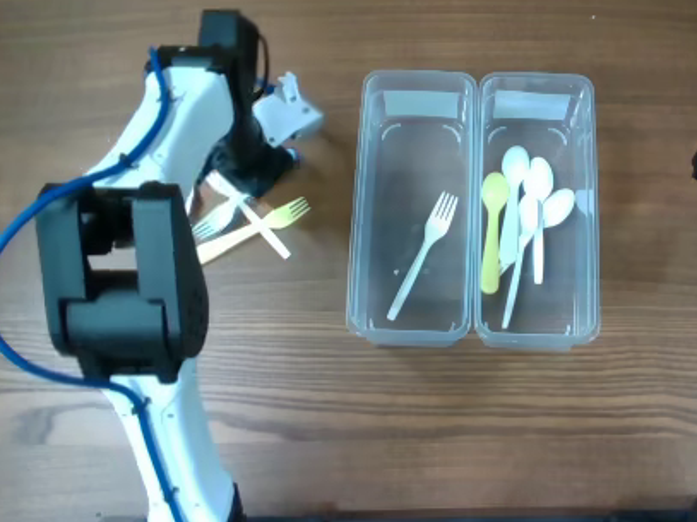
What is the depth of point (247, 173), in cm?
85.1
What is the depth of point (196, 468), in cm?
63.4
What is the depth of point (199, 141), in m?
0.632
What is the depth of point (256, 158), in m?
0.832
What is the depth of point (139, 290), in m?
0.521
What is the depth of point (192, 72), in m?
0.657
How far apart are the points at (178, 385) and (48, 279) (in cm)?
11.9
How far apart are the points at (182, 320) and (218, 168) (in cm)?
36.3
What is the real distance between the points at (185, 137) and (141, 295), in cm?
14.1
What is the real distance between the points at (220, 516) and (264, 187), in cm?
34.6
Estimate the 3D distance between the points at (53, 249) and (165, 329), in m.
0.089
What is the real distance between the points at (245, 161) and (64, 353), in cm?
33.2
